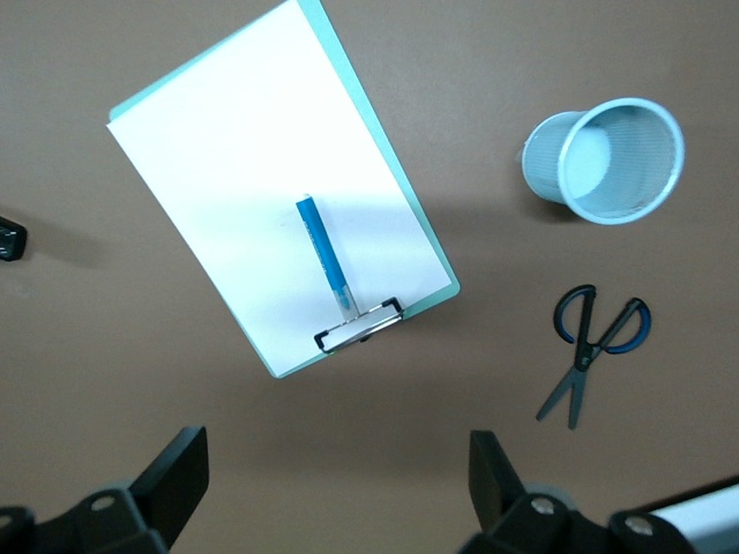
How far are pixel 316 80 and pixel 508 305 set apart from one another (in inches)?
11.26

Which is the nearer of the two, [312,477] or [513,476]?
[513,476]

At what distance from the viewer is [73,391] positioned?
0.498 metres

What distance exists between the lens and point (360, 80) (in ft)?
1.324

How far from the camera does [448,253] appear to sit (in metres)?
0.444

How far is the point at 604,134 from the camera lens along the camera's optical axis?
400 mm

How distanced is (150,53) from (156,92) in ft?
0.110

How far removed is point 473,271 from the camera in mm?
449

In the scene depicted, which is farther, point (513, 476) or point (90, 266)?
point (90, 266)

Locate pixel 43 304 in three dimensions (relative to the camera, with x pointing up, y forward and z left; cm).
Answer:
(-2.7, 47.0, 34.9)

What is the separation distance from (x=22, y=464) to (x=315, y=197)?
47.7 cm

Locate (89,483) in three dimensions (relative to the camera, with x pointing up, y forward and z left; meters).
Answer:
(-0.245, 0.531, 0.339)

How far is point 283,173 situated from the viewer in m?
0.426

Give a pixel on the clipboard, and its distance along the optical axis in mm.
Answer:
(298,306), 461 mm

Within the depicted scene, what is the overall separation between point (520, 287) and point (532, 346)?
2.65 inches

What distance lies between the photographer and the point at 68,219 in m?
0.445

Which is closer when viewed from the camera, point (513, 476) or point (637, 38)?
point (513, 476)

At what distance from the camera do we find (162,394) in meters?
0.495
